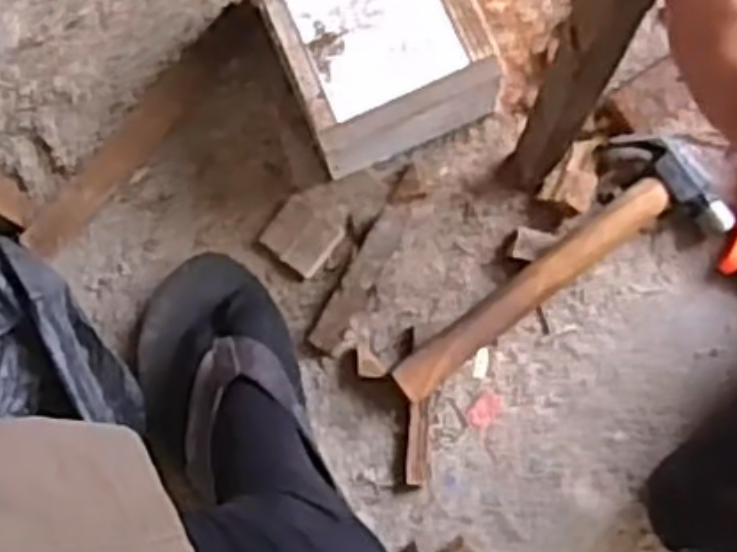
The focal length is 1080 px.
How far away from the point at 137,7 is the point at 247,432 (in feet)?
1.074

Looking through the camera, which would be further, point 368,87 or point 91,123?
point 91,123

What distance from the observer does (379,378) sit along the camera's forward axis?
75.7 cm

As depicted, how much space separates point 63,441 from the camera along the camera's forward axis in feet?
1.977

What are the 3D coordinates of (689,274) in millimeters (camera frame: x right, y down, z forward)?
(212, -3, 777)

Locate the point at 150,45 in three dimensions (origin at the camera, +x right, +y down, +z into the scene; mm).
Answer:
(-163, -172, 781)

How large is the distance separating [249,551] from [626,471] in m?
0.277

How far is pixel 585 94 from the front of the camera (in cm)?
57.5

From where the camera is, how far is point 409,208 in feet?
2.536

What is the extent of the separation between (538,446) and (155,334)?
273mm

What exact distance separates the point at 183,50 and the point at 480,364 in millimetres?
305

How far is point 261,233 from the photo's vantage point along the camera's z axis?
0.771 m

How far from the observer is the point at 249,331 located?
2.415 ft

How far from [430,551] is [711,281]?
0.262 metres

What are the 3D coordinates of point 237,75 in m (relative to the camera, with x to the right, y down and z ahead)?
(-0.097, -0.147, 0.780)

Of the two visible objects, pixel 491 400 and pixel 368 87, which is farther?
pixel 491 400

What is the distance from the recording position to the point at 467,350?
75.3cm

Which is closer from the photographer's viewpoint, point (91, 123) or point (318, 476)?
point (318, 476)

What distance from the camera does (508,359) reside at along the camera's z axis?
773mm

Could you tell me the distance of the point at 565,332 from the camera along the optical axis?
77.4 cm

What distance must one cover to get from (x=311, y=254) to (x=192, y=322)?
0.096 meters
